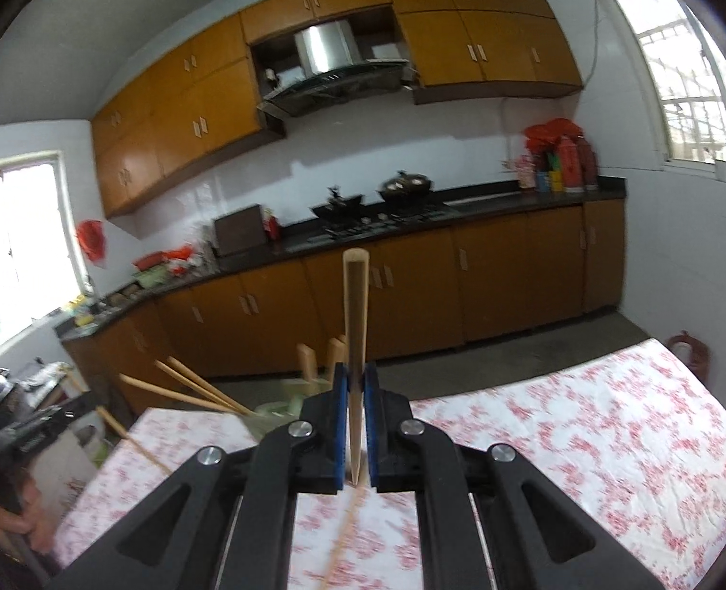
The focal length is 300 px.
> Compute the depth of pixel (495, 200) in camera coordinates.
59.3 in.
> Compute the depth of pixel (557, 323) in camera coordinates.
60.7 in.
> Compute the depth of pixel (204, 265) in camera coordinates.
75.5 in.
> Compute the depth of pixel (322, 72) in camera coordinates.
45.7 in.
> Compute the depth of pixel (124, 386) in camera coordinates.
48.3 in.
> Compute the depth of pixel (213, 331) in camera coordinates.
64.8 in.
